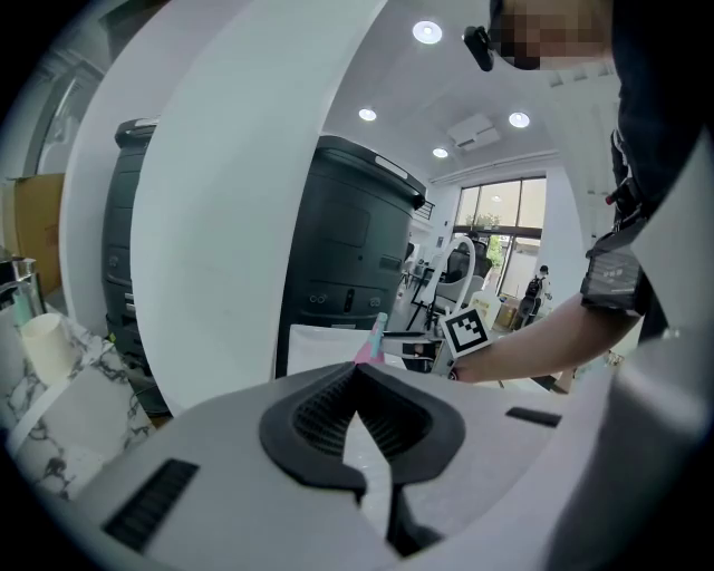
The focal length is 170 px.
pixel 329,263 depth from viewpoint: 0.516 meters
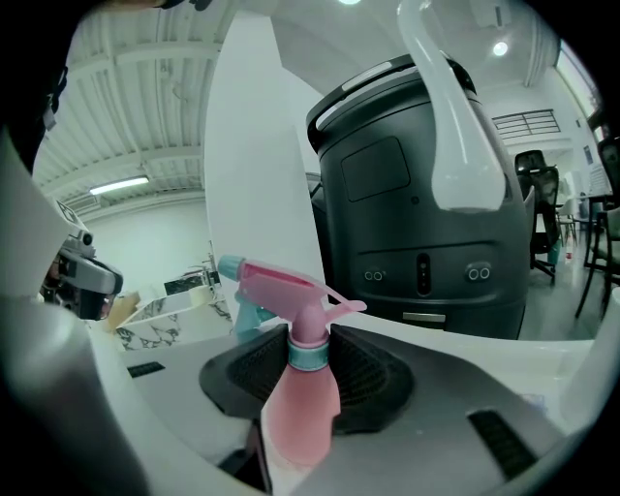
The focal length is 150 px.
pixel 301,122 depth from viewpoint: 0.365 meters
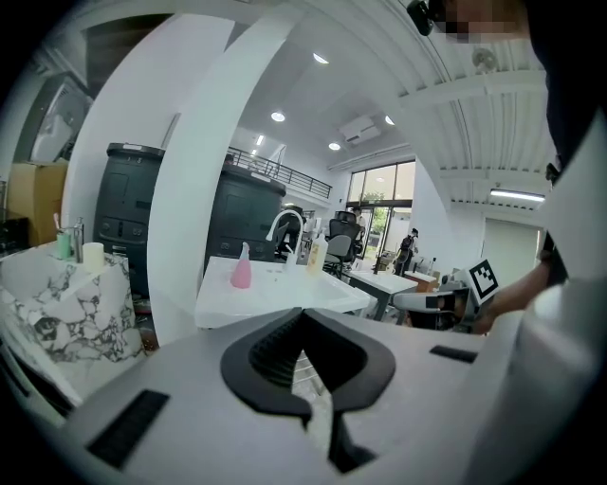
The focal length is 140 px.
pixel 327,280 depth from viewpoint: 0.837 meters
